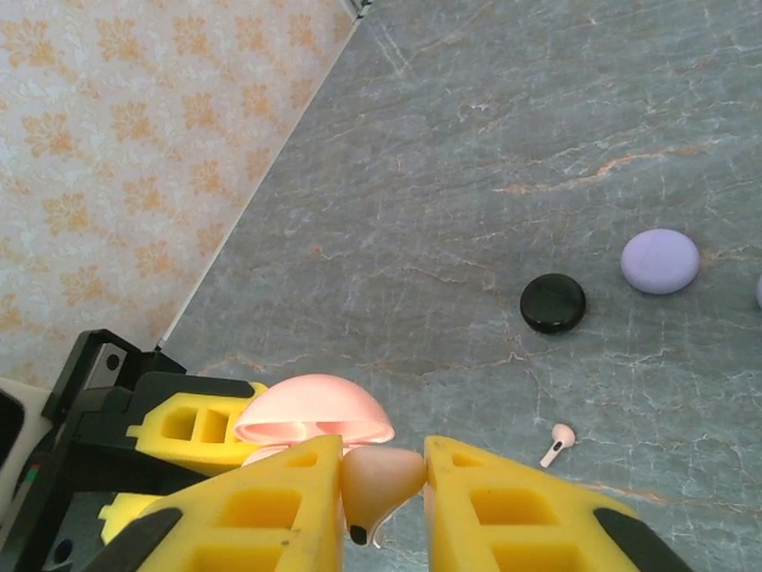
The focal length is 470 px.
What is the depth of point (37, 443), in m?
0.154
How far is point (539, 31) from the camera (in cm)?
51.3
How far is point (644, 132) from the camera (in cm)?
39.7
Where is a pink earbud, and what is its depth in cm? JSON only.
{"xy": [564, 437], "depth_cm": 31.8}
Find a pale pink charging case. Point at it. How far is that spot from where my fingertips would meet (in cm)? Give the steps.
Where the fingertips would meet: at (387, 457), depth ≈ 9.3 cm
Pale pink charging case: at (303, 408), depth ≈ 13.0 cm
Ahead = object depth - fingertip depth = 13.0 - 9.3 = 3.7 cm
Right of the fingertips ≈ -2.4 cm
Down from the fingertips ≈ 0.0 cm
Total distance = √(ahead² + right² + down²) = √(3.7² + (-2.4)² + 0.0²) = 4.4 cm
